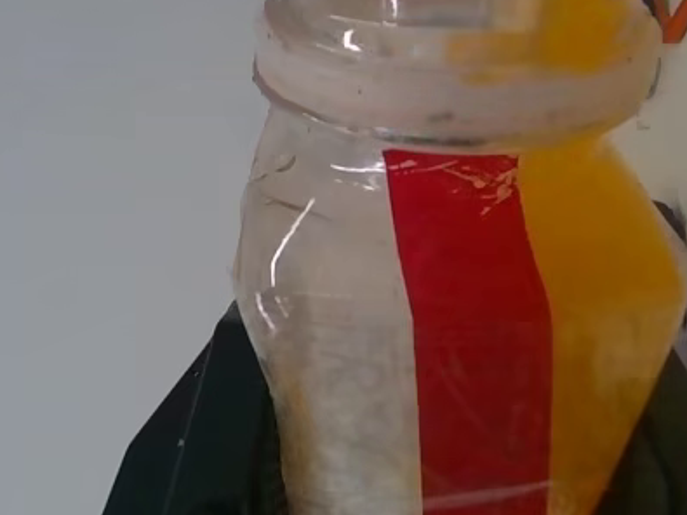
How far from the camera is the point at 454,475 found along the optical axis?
0.065 metres

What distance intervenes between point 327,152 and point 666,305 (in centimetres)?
3.4

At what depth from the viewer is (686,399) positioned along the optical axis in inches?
2.55

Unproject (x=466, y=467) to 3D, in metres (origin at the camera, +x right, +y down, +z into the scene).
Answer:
(0.012, 0.020, 0.064)

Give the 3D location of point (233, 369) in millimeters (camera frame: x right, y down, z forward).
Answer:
(-11, 11, 71)

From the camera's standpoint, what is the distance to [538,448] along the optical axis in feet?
0.206

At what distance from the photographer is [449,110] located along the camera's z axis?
0.199ft

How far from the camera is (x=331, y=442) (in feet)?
0.217

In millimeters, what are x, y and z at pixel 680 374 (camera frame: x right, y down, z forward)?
(34, 12, 67)

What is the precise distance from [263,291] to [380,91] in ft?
0.069

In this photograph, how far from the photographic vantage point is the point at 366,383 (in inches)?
2.44

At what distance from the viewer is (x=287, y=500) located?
0.072m

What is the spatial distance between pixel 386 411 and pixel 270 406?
1.2cm

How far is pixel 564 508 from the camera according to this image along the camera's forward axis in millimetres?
68

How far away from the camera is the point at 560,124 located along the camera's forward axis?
0.200ft

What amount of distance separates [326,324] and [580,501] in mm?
31

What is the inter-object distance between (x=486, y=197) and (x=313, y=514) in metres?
0.037
